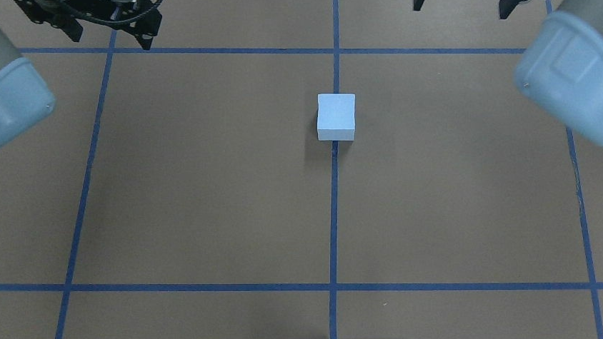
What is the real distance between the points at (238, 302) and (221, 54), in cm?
41.9
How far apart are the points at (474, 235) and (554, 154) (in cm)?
19.6
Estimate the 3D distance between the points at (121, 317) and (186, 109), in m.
0.34
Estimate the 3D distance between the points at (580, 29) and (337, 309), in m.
0.60
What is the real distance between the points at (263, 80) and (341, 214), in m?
0.27
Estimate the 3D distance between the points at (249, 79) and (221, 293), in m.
0.35
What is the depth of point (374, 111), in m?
0.86
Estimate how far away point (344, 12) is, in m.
0.93
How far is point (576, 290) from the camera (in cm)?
76.0
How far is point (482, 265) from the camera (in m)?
0.77
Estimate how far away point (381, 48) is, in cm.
90.1
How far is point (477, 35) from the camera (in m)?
0.91
